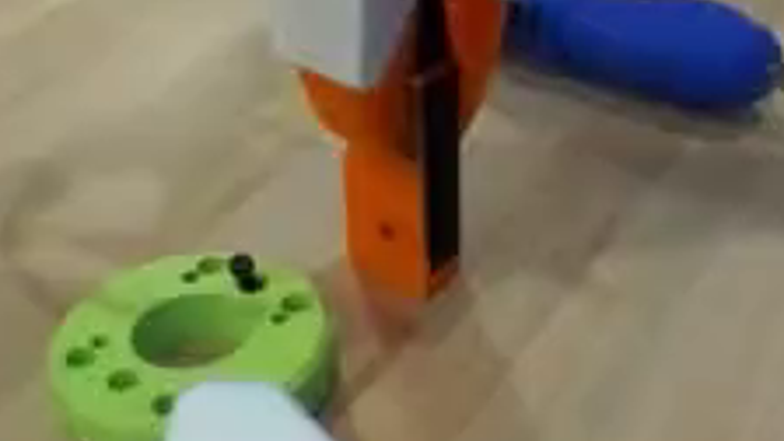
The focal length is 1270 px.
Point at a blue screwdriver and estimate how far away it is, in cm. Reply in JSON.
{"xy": [642, 40], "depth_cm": 54.4}
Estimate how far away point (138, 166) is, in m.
0.520
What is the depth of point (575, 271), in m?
0.468
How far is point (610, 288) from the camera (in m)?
0.461
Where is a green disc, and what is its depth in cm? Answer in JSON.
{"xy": [176, 330], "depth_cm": 41.9}
